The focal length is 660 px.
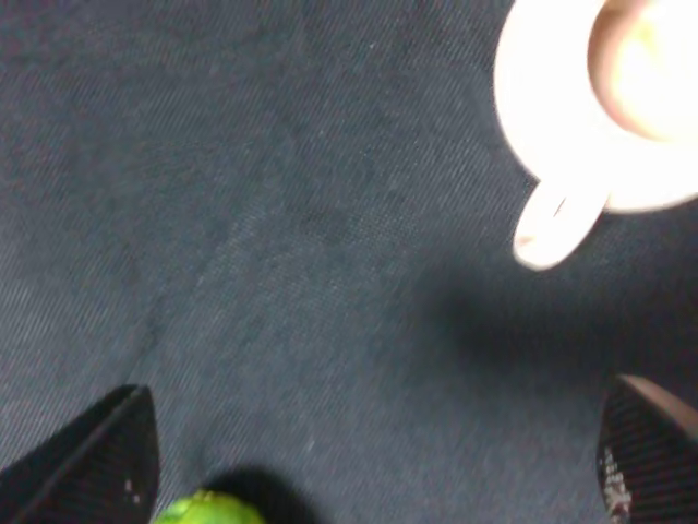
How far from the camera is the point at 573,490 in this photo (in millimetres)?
265

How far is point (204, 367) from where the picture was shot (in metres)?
0.265

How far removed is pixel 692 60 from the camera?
0.238 metres

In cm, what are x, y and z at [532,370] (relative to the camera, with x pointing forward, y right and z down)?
(26.0, 7.2, 4.4)

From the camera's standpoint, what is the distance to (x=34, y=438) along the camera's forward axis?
0.271 meters

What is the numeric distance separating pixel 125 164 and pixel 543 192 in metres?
0.156

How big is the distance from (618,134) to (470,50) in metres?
0.074

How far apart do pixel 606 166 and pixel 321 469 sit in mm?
158

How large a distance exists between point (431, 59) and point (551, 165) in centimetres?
6.6

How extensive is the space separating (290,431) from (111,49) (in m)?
0.163

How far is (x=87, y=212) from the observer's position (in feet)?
0.854

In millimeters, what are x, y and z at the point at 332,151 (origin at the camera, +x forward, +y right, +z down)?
(253, -6, -41)

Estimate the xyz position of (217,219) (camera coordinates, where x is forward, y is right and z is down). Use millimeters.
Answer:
(258, -50, -15)

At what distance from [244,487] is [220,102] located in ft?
0.501

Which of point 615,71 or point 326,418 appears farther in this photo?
point 326,418

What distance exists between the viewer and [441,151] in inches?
9.93

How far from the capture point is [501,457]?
0.867 ft

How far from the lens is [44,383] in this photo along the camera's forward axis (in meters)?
0.268

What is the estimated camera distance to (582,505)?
0.265 m
